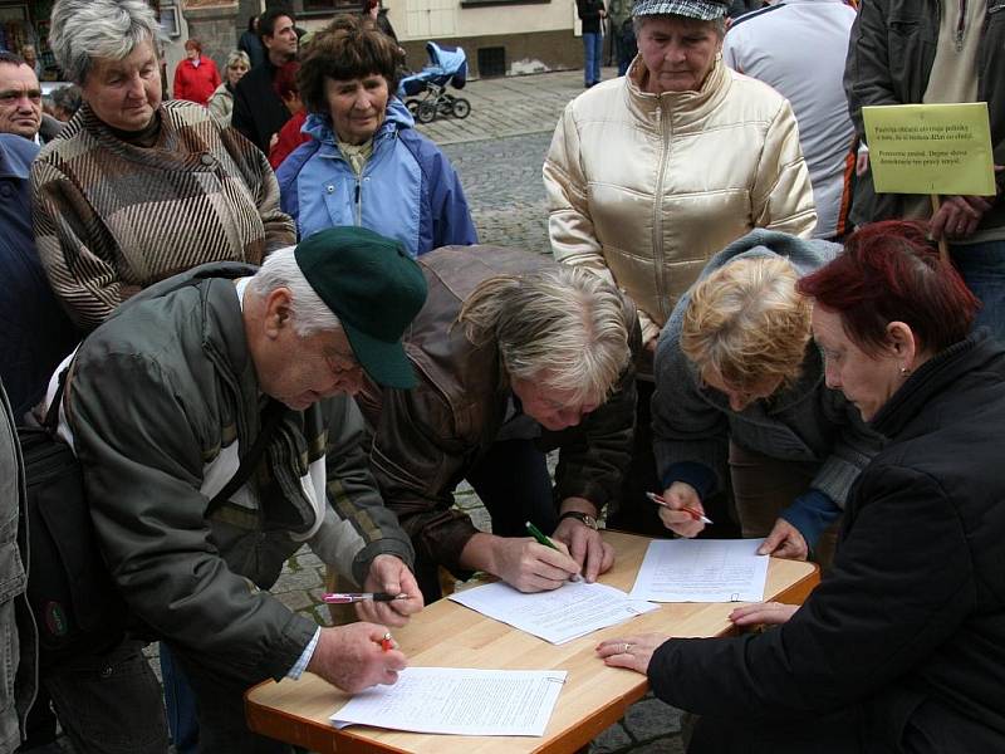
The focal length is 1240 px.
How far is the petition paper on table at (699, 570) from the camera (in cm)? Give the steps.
Opposite edges: (638, 570), (767, 570)
Physical span ~ 29.9 cm
Span in pixels = 767 - 638 = 129 px
Depth = focal length * physical span / span in pixels = 1240 * 29.9 / 129 = 287.4 cm
